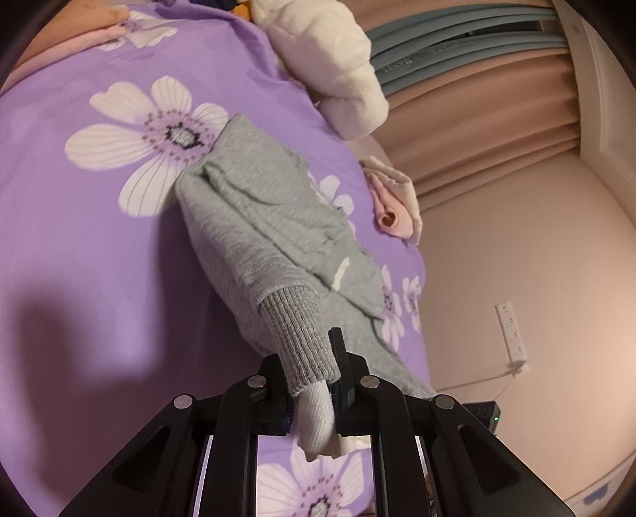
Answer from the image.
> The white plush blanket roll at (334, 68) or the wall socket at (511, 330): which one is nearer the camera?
the white plush blanket roll
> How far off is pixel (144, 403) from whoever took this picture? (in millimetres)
114 millimetres
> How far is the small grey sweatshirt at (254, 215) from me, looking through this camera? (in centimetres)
27.1 centimetres
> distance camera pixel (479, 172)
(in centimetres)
135.4 centimetres
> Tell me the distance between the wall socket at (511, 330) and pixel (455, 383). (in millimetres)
404 millimetres
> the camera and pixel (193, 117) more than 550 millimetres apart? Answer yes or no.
no
